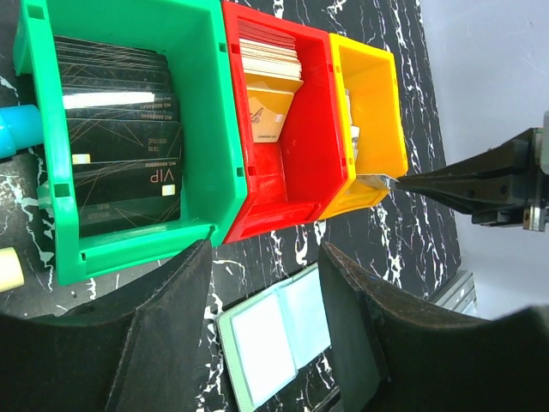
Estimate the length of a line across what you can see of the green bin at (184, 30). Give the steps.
Real span ≈ 11.9 cm
Edge pixels: (45, 142), (234, 110)
Apparent span = √((234 − 45)² + (142 − 110)²) = 192 px
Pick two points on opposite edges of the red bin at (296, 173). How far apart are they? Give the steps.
Real span ≈ 18.1 cm
Edge pixels: (284, 21), (286, 227)
Apparent span = √((286 − 284)² + (227 − 21)²) = 206 px
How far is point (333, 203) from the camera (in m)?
0.349
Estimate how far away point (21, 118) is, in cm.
20.4
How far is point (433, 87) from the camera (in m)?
0.641
